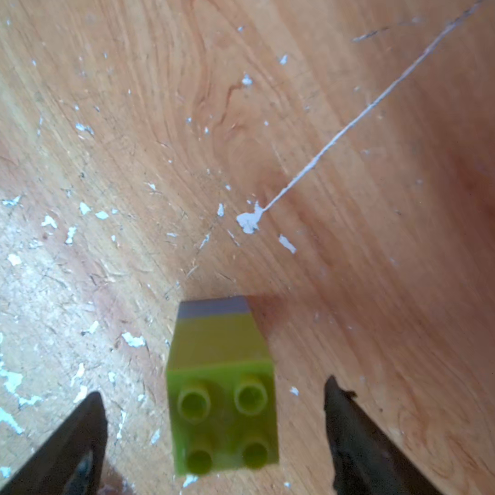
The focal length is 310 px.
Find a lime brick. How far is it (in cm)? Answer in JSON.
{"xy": [220, 344], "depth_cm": 10.1}
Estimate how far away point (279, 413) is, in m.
0.155
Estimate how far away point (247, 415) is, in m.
0.086
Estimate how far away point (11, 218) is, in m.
0.140
